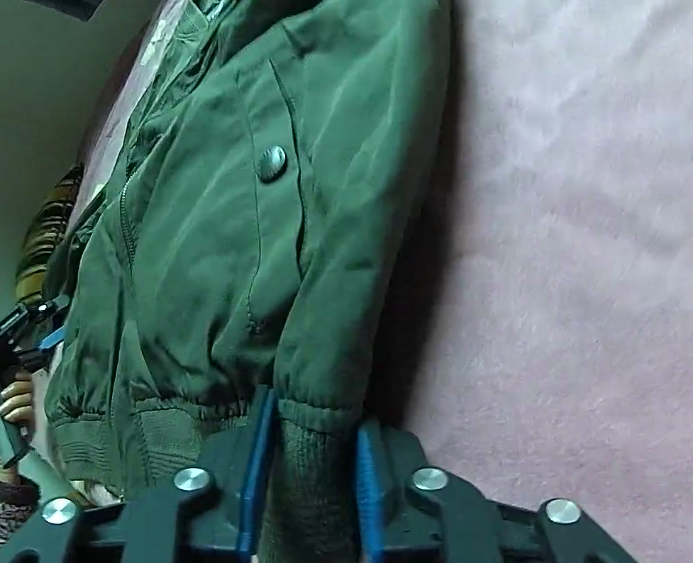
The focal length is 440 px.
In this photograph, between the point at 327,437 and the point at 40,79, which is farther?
the point at 40,79

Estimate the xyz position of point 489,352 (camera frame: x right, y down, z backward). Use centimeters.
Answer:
(4.5, 2.2, -13.2)

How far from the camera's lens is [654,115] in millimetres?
103

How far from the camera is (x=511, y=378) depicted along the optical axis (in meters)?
0.124

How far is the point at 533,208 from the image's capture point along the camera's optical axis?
0.432 ft

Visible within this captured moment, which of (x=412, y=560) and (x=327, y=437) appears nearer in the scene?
(x=412, y=560)

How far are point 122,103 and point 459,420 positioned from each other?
93.2 cm

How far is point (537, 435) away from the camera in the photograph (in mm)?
113

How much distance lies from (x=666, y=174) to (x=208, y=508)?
145 millimetres

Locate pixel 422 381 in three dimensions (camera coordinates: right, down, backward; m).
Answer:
(0.026, 0.034, -0.147)

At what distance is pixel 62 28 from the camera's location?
88.5 centimetres

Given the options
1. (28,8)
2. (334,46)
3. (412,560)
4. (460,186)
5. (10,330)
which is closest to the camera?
(412,560)

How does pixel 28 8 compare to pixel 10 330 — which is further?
pixel 28 8

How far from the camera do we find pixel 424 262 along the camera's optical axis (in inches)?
6.24

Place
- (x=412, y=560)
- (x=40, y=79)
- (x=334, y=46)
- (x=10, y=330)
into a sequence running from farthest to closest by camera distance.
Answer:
1. (x=40, y=79)
2. (x=10, y=330)
3. (x=334, y=46)
4. (x=412, y=560)

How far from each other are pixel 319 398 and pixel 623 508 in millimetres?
93

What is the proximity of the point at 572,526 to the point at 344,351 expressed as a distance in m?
0.077

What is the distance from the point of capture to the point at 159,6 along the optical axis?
861 mm

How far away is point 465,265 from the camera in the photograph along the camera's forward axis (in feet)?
0.478

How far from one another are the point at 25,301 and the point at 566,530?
1.173m

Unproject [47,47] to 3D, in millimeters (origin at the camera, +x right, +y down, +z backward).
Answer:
(-873, -707, -934)

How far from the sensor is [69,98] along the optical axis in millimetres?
1132

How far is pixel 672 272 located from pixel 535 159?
0.200ft
